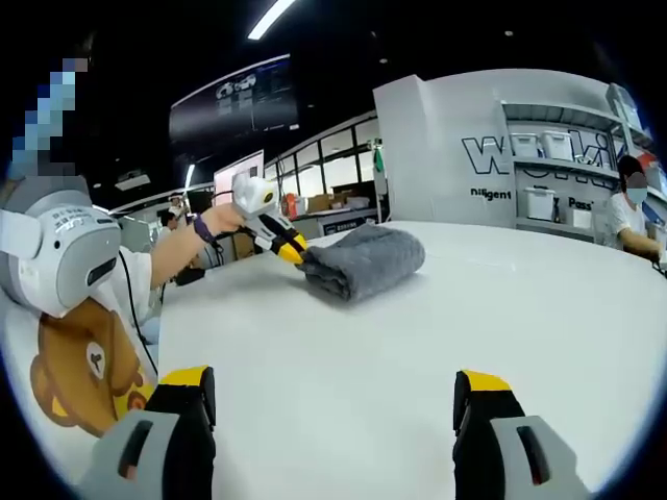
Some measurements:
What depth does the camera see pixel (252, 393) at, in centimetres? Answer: 17 cm
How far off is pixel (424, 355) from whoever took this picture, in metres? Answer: 0.20 m
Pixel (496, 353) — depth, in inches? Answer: 7 in
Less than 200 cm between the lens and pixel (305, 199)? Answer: No
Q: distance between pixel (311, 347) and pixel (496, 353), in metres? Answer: 0.21 m
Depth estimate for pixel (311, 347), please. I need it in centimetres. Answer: 24 cm
